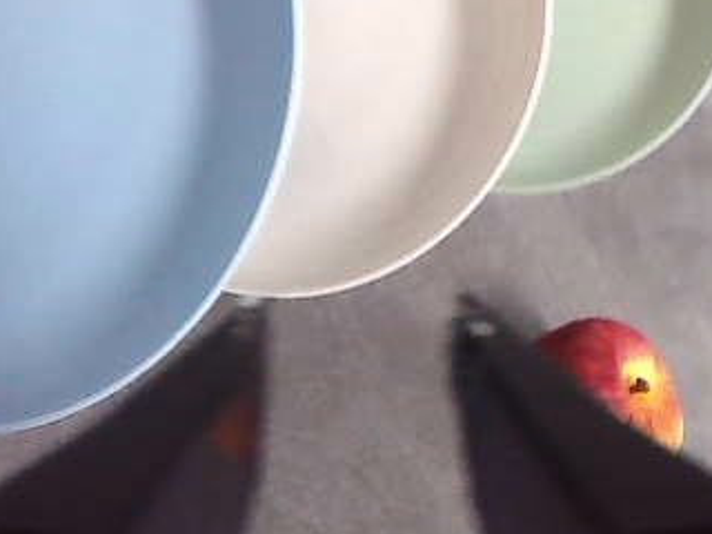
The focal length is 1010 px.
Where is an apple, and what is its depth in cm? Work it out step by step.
Location: (604, 352)
Edges: (570, 323), (682, 422)
Apparent span = √((682 - 570)² + (422 - 323)²) = 149 px
True span ≈ 6.1 cm
Distance from the camera = focal length × true span / apparent span = 1010 × 6.1 / 149 = 41.3 cm
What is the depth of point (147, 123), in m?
0.29
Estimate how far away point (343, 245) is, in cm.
35.1
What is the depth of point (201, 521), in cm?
8.9
